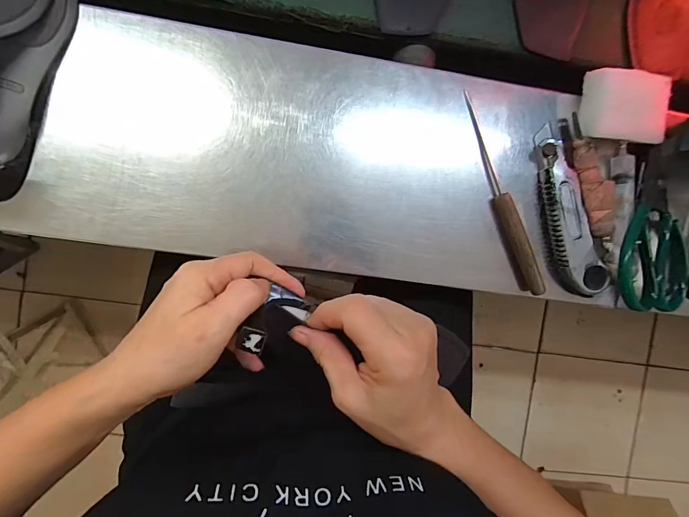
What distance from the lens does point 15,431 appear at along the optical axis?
207 millimetres

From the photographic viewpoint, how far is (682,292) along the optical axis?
1.239 feet

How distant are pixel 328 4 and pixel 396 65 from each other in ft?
0.284

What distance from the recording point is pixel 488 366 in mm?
1206

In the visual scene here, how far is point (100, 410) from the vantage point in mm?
207

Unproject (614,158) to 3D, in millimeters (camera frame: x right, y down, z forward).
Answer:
(264, -98, 360)

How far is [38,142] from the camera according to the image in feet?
1.021

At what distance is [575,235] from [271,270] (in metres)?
0.281

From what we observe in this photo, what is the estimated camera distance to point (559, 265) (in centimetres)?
35.9

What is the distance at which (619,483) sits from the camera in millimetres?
1243

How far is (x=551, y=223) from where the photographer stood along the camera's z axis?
13.95 inches

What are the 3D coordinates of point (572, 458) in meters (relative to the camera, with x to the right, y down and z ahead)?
(0.840, 0.734, 1.353)

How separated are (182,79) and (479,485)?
397 millimetres

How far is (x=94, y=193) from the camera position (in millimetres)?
318

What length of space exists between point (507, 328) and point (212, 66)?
1.185 m

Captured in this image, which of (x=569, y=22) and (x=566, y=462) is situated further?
(x=566, y=462)

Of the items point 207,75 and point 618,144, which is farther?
point 618,144

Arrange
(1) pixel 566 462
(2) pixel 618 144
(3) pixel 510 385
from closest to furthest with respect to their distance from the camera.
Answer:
1. (2) pixel 618 144
2. (3) pixel 510 385
3. (1) pixel 566 462

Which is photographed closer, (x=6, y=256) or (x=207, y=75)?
(x=207, y=75)

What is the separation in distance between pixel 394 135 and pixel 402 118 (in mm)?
18

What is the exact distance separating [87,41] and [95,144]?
0.278 ft

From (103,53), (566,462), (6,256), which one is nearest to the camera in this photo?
(103,53)

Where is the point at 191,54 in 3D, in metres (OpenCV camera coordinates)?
(-0.133, -0.178, 0.320)
